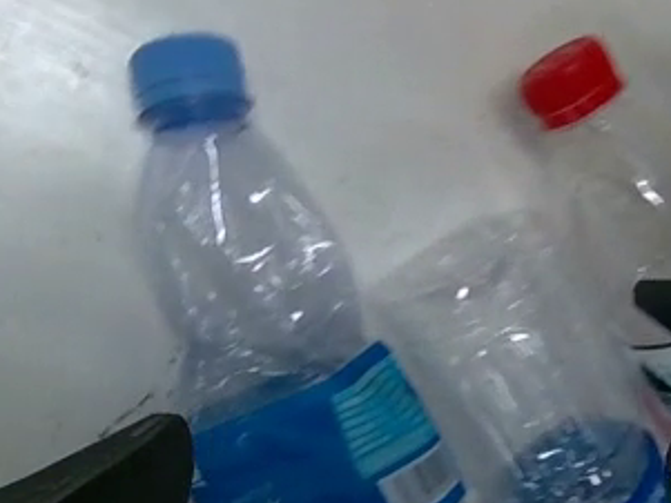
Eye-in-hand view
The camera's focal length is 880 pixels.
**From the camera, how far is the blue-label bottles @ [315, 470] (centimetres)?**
26.9

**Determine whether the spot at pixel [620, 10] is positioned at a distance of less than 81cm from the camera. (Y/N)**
Y

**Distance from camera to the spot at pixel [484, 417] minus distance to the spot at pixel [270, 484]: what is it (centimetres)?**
5.8

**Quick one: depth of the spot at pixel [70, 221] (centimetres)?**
28.6

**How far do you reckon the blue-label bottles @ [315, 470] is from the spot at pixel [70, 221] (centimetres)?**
10.8

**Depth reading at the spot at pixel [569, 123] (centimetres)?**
28.9

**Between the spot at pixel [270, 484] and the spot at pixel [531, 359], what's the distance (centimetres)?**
11.8

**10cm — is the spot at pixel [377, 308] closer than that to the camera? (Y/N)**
N

